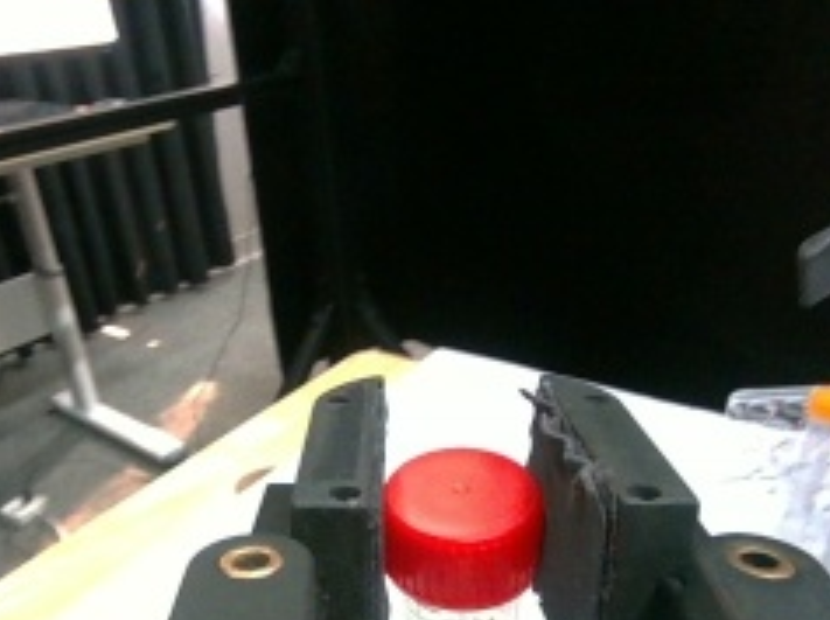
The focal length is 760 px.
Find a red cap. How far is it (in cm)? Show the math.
Location: (464, 499)
Endpoints: (464, 450), (464, 607)
Span in the image = 607 - 450 = 157 px
Physical span ≈ 2.0 cm
Distance = focal length · physical span / span in the image = 760 · 2.0 / 157 = 9.7 cm
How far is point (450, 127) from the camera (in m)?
1.388
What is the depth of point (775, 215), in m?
1.116
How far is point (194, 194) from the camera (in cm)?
261.4
